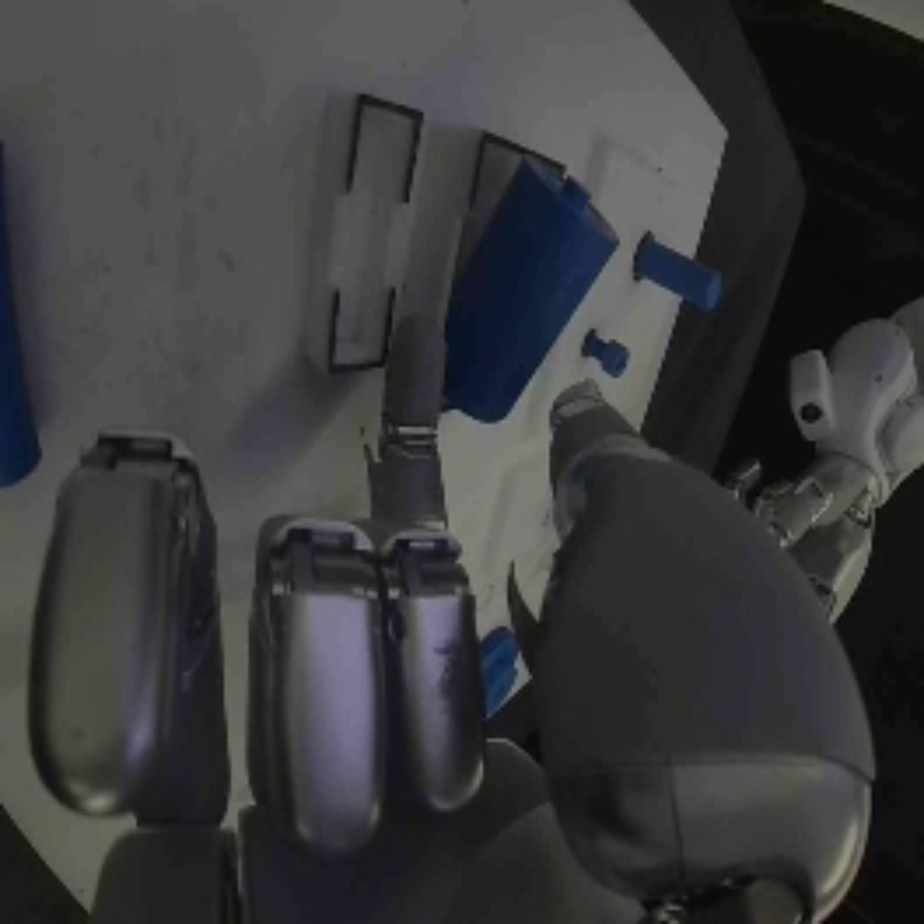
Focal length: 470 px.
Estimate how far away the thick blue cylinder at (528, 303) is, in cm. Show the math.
True size ~ 3.2 cm
Endpoints: (466, 263), (566, 327)
Apparent size = sqrt((566 - 466)**2 + (327 - 263)**2) = 119 px
Distance from the camera = focal length * true size / apparent size = 470 * 3.2 / 119 = 12.6 cm
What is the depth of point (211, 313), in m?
0.100
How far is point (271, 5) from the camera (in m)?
0.078
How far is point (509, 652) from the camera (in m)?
0.299
